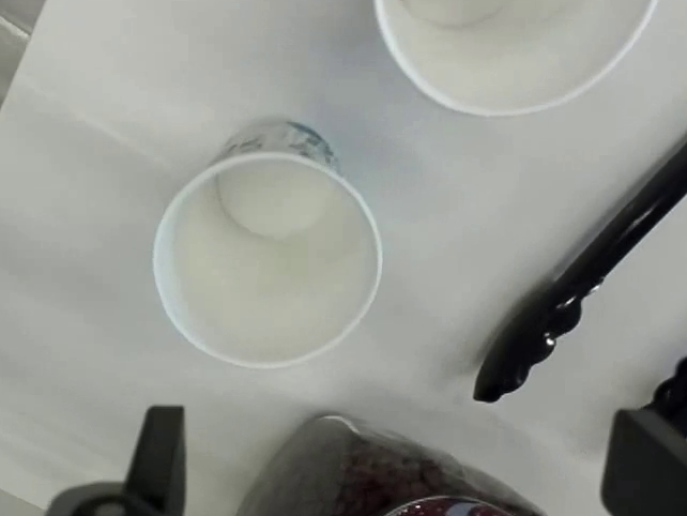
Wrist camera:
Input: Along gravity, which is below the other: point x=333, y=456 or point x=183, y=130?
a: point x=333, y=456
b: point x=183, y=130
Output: b: point x=183, y=130
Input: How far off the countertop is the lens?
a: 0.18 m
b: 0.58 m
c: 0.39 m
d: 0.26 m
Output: c: 0.39 m
